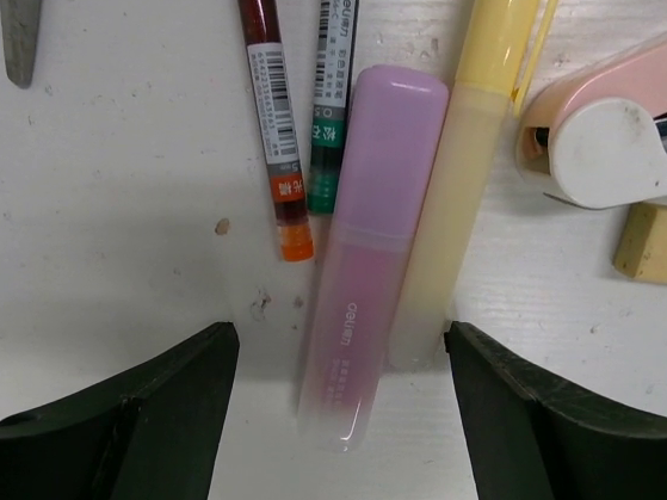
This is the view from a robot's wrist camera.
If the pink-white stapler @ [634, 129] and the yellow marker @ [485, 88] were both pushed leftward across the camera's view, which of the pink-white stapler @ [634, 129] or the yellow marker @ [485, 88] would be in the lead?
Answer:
the yellow marker
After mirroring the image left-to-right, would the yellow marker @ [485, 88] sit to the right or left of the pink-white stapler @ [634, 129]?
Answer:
right
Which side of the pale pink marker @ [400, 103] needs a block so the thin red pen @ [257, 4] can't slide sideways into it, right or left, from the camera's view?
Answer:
left
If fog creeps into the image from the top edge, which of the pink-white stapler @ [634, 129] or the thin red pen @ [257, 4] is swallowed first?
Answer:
the thin red pen
